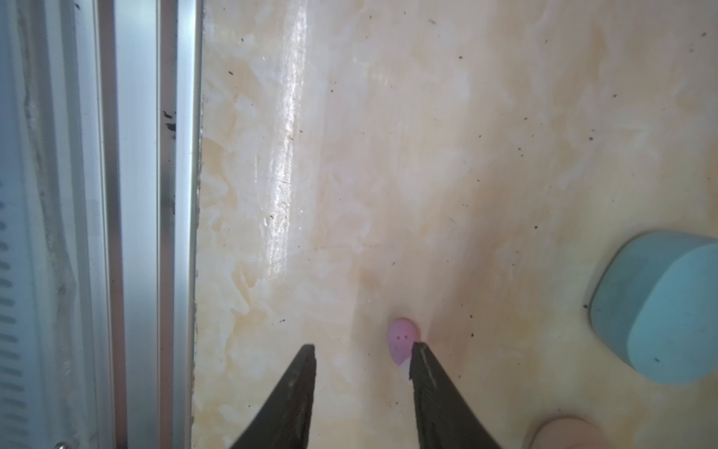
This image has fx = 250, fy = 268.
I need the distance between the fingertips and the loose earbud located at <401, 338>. 0.041 metres, roughly.
